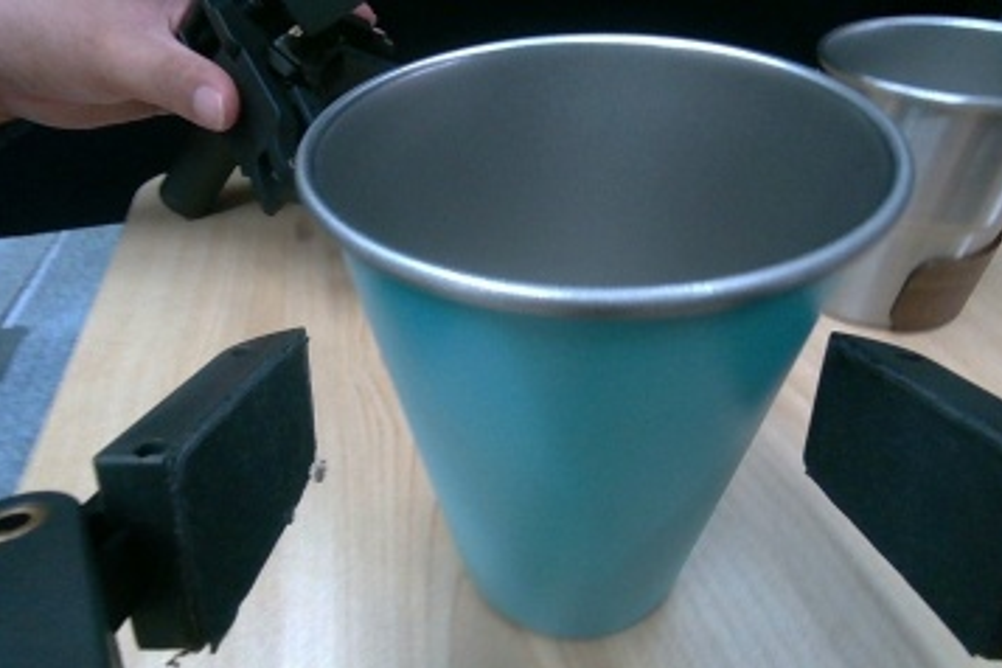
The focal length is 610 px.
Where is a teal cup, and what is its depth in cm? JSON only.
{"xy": [602, 200], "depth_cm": 13.8}
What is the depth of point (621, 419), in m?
0.082
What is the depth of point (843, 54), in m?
0.204
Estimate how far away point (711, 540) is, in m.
0.161
